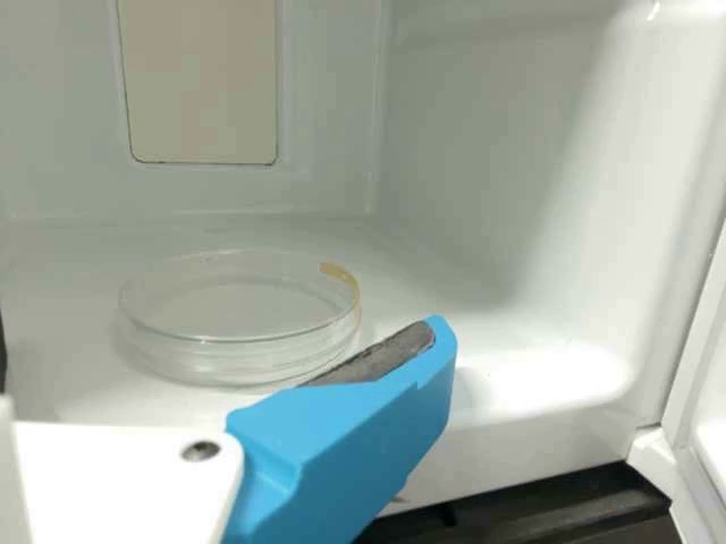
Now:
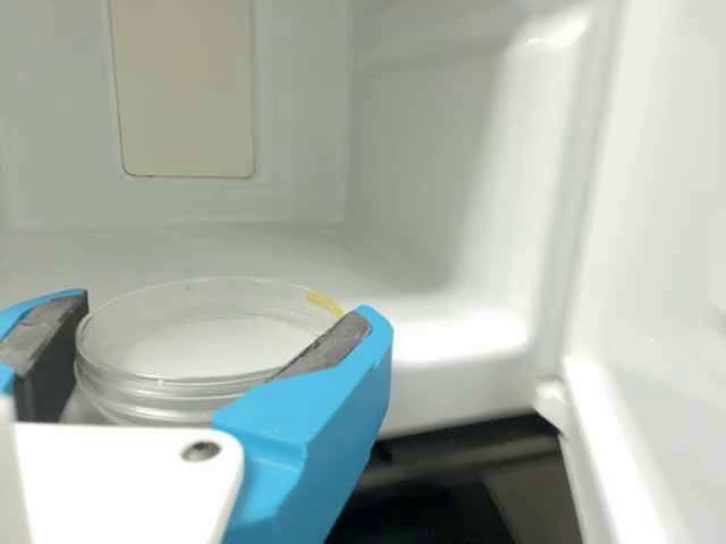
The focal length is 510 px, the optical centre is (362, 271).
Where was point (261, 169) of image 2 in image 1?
[284, 155]
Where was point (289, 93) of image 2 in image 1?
[317, 70]
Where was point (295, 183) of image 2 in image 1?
[321, 171]
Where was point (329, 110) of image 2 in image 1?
[361, 89]
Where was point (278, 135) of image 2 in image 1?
[303, 117]
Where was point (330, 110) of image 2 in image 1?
[362, 89]
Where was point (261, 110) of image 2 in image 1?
[285, 89]
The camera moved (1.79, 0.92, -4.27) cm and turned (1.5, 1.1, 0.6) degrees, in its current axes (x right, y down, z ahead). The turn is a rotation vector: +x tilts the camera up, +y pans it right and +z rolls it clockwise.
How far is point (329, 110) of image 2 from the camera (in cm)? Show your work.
Same point in image 1: (361, 89)
Lens distortion: small
With the camera's turn undone = (361, 89) rotated by (-1.5, -1.1, -0.6) degrees = (349, 104)
Parallax in x = 349 - 329 = 20 px
Pixels from centre = 349 - 362 = -13 px
Depth = (focal length · move right - pixels from centre · move ahead) / parallax = (510 · 1.79 - (-13) · (-4.27)) / 20 = (912.9 - 55.51) / 20 = 857.39 / 20 = 42.9 cm
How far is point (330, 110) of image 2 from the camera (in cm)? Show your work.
Same point in image 1: (362, 89)
Lens distortion: small
With the camera's turn undone = (362, 89) rotated by (-1.5, -1.1, -0.6) degrees = (350, 104)
Parallax in x = 350 - 330 = 20 px
Pixels from centre = 350 - 362 = -12 px
Depth = (focal length · move right - pixels from centre · move ahead) / parallax = (510 · 1.79 - (-12) · (-4.27)) / 20 = (912.9 - 51.24) / 20 = 861.66 / 20 = 43.1 cm
